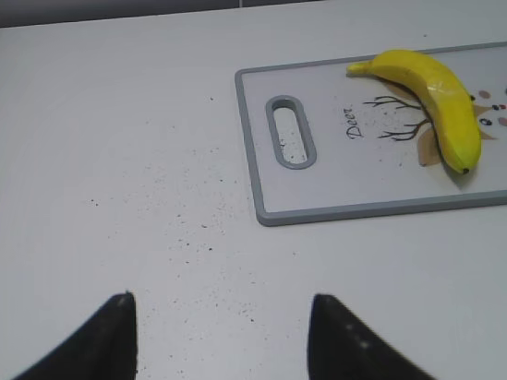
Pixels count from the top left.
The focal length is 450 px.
[request] Which horizontal and vertical shift centers the end effector on the banana seen at (417, 71)? Use meters. A rough figure will do. Use signs: + is left and up.
[reply] (-0.20, 0.04)
[request] Quick check: fingertips to the banana seen at (417, 71), along the approach axis, how far? Use meters. A rough figure will do.
[reply] 0.39
